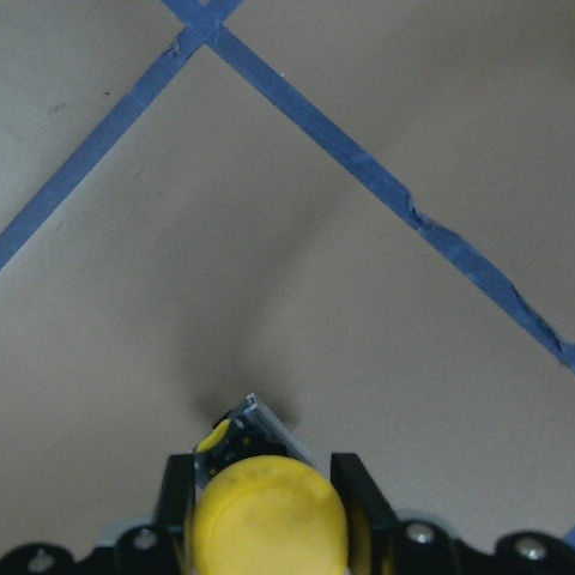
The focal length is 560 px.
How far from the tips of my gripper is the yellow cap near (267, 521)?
That's about 2.2 centimetres.
